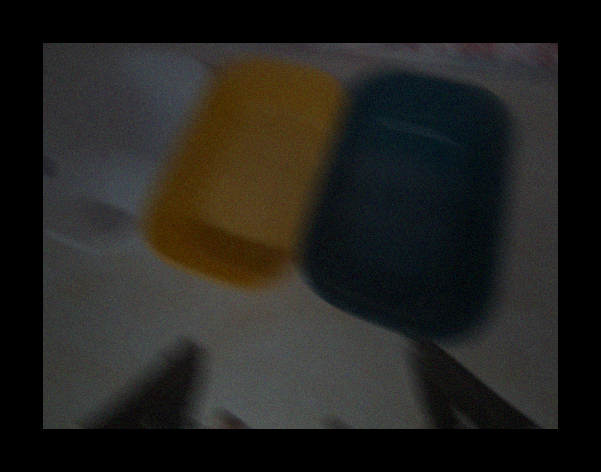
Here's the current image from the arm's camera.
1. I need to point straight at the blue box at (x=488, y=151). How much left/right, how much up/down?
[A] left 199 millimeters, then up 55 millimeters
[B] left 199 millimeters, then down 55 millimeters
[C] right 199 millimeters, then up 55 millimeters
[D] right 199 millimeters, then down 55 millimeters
C
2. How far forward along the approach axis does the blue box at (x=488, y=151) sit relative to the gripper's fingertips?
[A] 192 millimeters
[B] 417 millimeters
A
